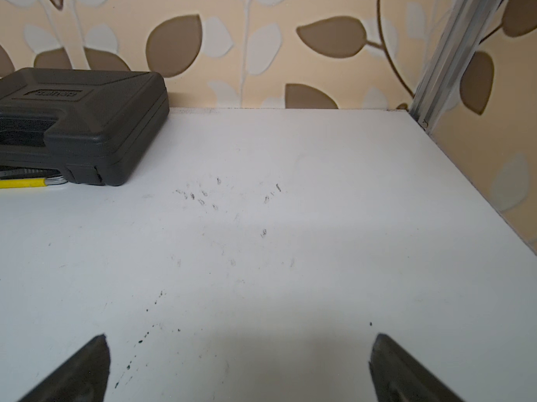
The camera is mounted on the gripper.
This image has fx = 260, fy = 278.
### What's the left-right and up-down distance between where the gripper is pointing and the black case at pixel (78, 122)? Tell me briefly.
16.8cm left and 3.7cm up.

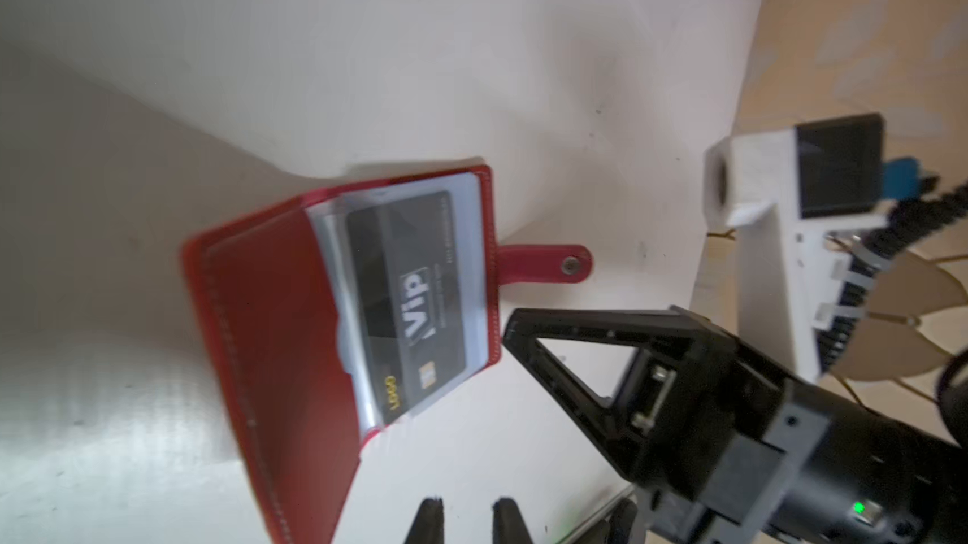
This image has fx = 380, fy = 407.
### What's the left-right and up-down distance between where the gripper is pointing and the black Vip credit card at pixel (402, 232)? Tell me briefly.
2.8cm left and 4.3cm up.

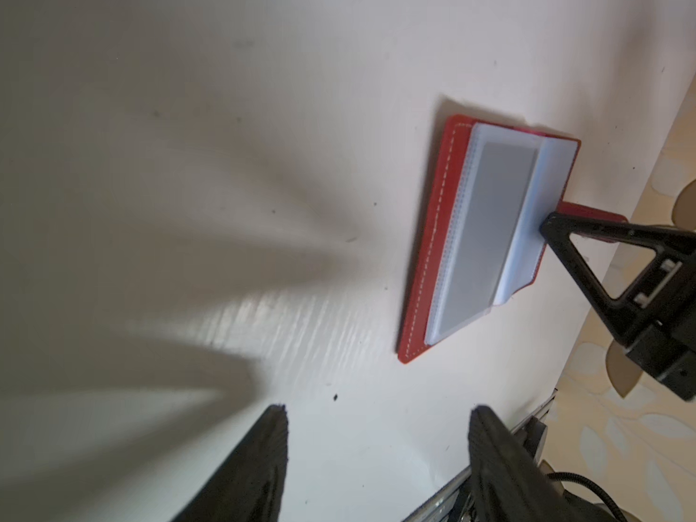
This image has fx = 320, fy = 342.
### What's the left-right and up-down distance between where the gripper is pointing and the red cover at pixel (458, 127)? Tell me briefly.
2.7cm right and 7.2cm up.

